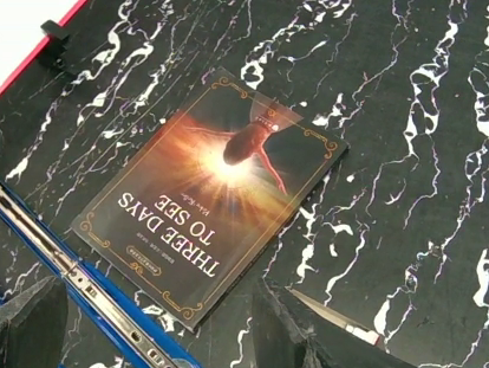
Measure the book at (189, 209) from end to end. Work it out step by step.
Real span: about 20.9 cm
Opposite edges: (130, 279), (281, 103)
Span in pixels = sqrt((281 - 130)^2 + (279 - 103)^2) = 232 px
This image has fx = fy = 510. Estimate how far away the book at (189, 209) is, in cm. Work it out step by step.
Depth = focal length * real span / span in pixels = 510 * 20.9 / 232 = 45.9 cm
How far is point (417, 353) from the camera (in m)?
0.364
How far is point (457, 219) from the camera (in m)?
0.399
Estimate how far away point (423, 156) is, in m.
0.428
